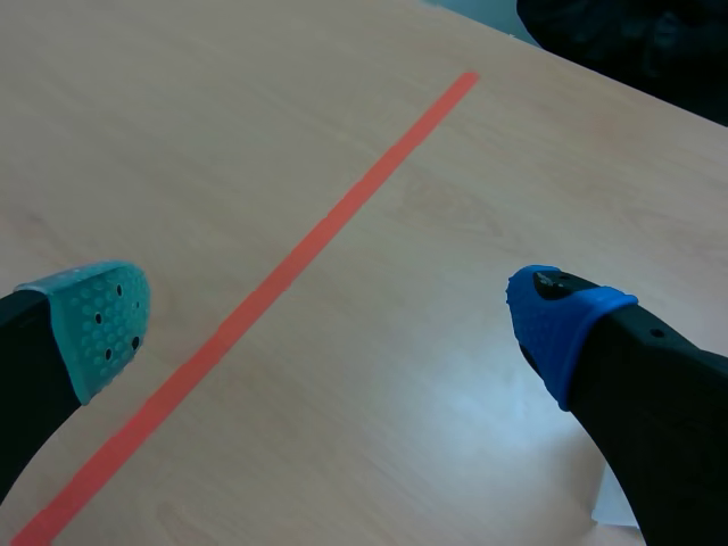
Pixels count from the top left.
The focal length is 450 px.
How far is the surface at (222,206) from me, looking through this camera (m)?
That's 0.410 m.
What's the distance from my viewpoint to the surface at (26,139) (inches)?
Somewhere near 17.2 in.
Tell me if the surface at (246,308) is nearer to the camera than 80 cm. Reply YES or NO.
YES.
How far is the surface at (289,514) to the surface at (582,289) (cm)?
That's roughly 27.4 cm.
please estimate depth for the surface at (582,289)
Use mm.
Its depth is about 90 mm.
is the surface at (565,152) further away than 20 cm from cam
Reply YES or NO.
YES.
